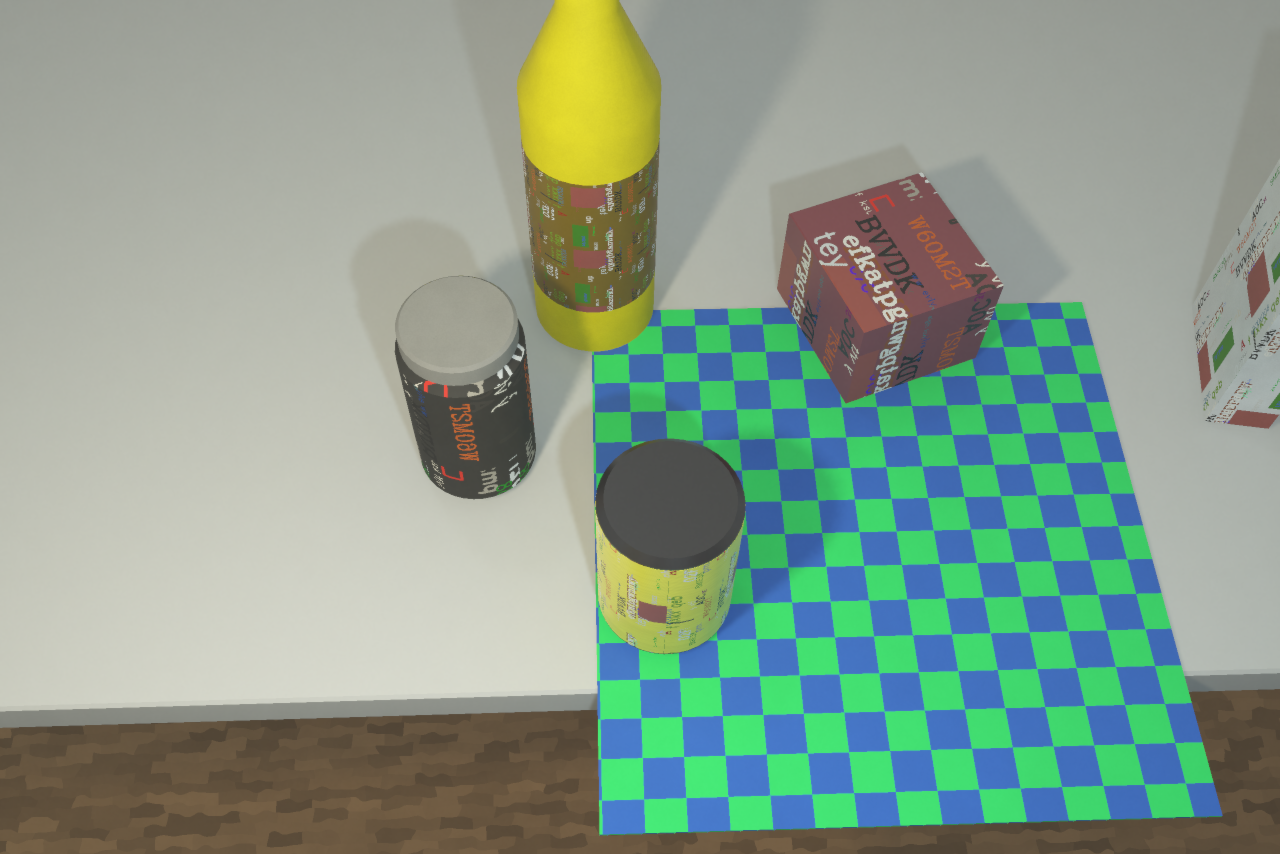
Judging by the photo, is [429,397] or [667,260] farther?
[667,260]

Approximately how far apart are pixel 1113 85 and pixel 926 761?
546 mm

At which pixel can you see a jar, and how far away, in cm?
[466, 385], 66.8 cm

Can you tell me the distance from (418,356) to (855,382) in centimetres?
27.2

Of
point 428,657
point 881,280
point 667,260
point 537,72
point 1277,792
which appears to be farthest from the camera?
point 1277,792

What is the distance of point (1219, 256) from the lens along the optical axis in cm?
87.3

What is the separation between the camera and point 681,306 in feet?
2.768

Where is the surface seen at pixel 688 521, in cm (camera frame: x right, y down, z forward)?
(2.3, 4.6, 63.1)

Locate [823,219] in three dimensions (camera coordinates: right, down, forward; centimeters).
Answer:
(11.0, -12.5, 78.5)

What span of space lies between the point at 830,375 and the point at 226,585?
378 mm

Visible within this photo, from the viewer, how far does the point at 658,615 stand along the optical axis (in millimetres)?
666

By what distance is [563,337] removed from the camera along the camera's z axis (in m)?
0.817

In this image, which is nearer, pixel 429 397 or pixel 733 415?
pixel 429 397

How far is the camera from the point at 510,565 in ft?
2.433

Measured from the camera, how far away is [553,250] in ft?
2.460

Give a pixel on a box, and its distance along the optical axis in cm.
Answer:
(886, 286), 75.8 cm

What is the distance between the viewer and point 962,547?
750mm

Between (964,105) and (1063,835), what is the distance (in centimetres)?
99.9

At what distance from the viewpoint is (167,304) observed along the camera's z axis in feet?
2.754
